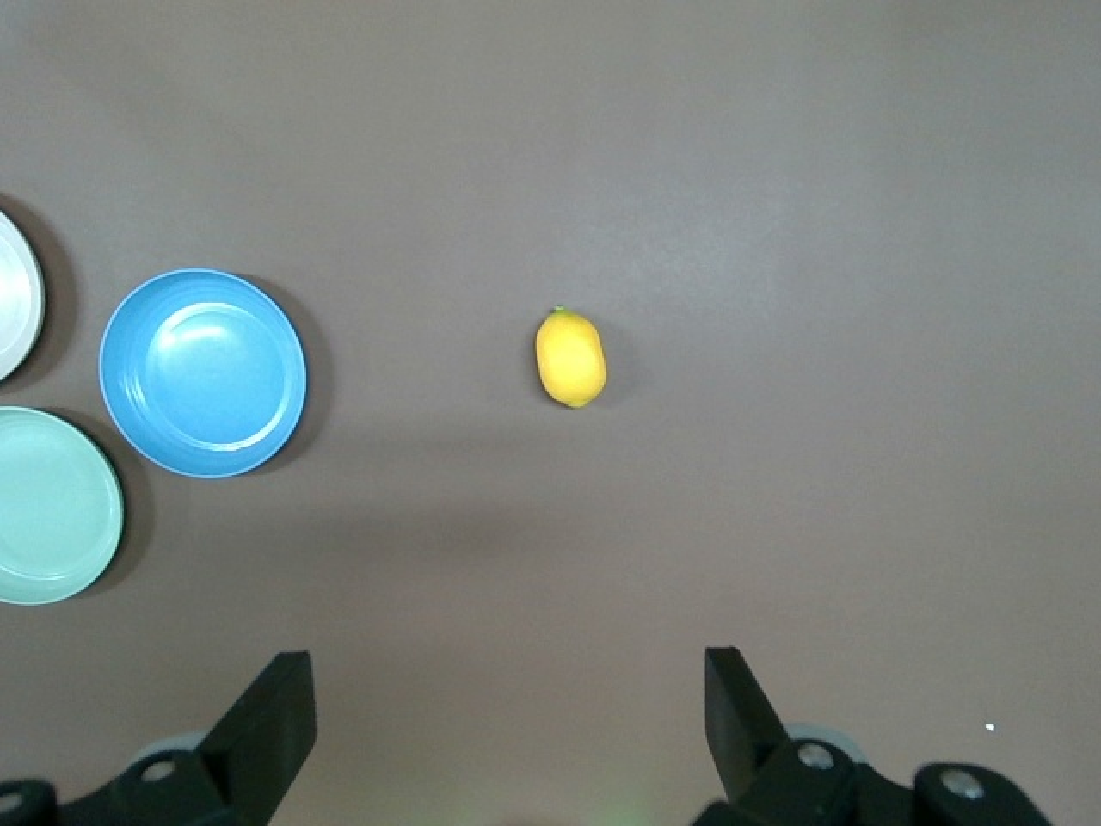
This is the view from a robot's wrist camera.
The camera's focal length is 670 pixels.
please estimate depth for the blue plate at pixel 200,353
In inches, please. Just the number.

25.1

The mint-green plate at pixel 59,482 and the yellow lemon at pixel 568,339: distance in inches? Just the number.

20.7

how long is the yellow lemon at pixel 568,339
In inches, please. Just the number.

3.6

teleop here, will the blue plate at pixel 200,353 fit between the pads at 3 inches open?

no

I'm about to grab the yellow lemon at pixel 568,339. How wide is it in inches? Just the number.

2.3

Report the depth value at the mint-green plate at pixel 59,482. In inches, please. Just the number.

25.8

